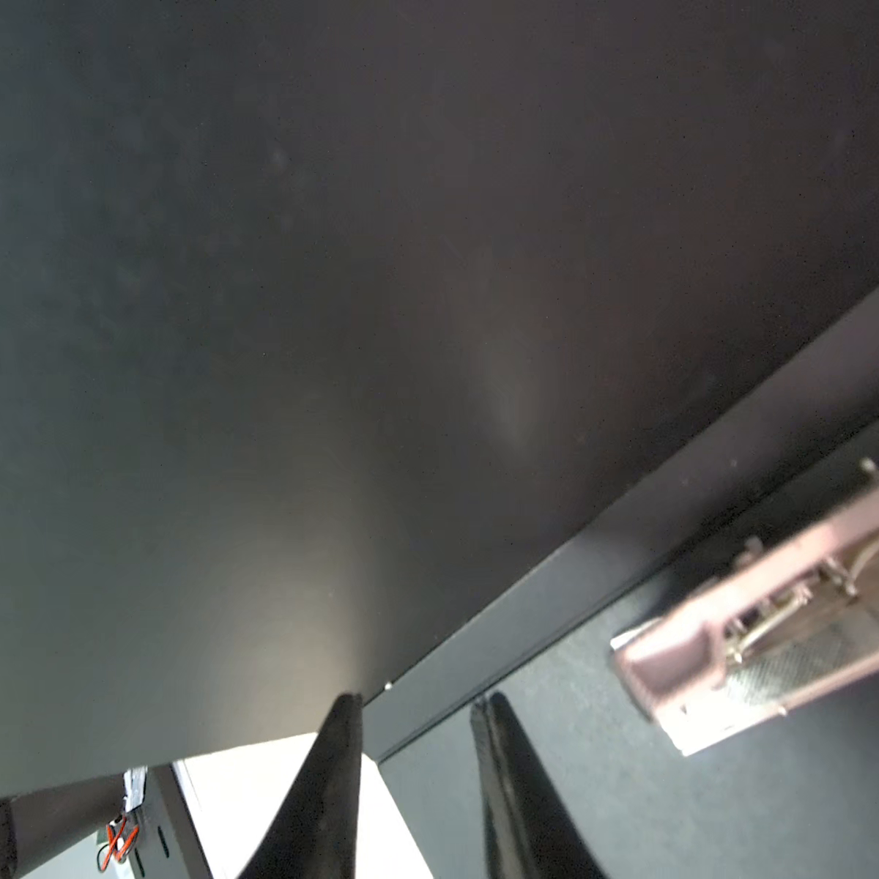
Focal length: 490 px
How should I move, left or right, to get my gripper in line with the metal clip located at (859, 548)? right
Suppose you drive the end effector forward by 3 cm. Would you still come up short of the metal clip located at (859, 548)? no
